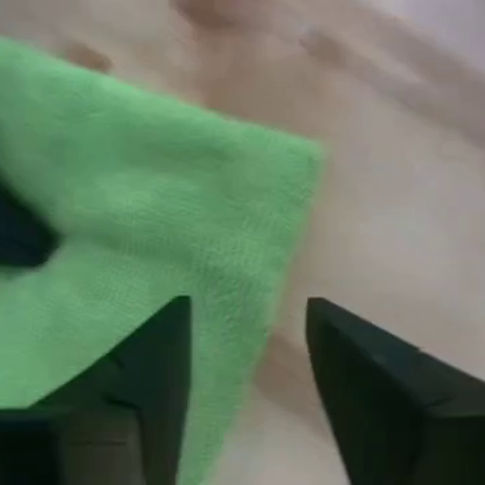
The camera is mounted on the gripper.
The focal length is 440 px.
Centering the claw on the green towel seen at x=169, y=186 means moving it 1.0 inches left and 0.9 inches up.
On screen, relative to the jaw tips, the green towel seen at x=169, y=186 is higher.
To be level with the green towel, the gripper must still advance 1.7 inches.
